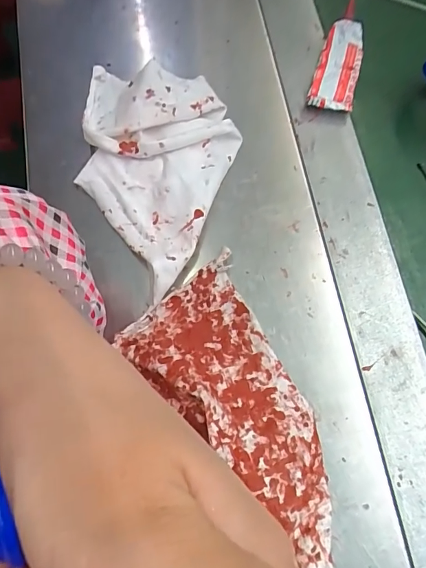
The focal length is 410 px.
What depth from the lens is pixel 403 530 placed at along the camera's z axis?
0.824 feet

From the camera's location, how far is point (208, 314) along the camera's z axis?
0.29m

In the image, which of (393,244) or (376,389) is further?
(393,244)

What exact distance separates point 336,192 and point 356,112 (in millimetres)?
80

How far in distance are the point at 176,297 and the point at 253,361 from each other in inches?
2.79

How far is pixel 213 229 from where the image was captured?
1.014 feet

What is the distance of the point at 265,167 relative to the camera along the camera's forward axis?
328mm

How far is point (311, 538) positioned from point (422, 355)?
14.0cm

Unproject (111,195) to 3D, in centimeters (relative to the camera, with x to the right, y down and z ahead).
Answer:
(-7.8, -6.8, 31.7)

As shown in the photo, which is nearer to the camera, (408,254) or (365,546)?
(365,546)

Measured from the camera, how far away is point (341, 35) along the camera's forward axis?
34.8 cm

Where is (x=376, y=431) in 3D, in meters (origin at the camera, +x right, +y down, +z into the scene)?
(0.109, 0.098, 0.270)

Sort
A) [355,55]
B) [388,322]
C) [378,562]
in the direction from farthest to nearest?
[355,55]
[388,322]
[378,562]

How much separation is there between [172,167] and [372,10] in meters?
0.25

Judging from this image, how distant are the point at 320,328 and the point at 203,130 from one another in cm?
17.5

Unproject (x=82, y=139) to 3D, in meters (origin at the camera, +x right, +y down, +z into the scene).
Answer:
(-0.103, -0.114, 0.328)

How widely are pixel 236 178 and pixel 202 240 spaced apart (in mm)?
59

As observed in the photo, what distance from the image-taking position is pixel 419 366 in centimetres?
28.1

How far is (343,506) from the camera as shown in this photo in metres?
0.25

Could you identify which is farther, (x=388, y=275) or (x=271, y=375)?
(x=388, y=275)

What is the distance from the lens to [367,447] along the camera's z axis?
265mm

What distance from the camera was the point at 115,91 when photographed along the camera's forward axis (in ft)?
1.15

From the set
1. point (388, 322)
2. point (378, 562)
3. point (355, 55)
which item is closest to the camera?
point (378, 562)
